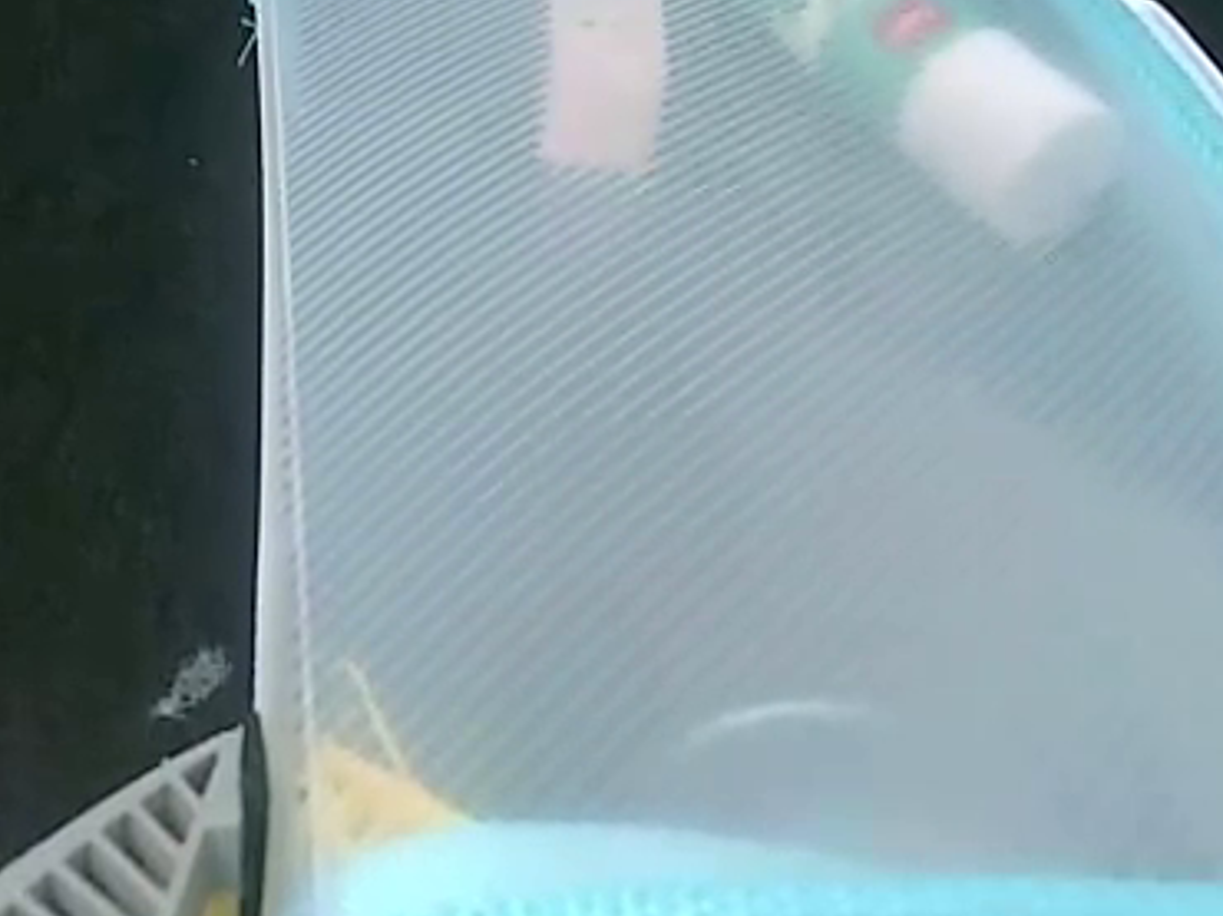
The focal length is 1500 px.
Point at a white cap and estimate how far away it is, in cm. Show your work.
Location: (1013, 137)
Endpoints: (924, 69), (1096, 203)
Size in pixels = √((1096 - 924)² + (203 - 69)²) = 218 px
Real size ≈ 3.2 cm
Distance from the camera = focal length × real size / size in pixels = 1500 × 3.2 / 218 = 22.0 cm
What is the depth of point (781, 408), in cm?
20.2
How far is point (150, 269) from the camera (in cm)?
24.7
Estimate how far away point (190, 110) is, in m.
0.244
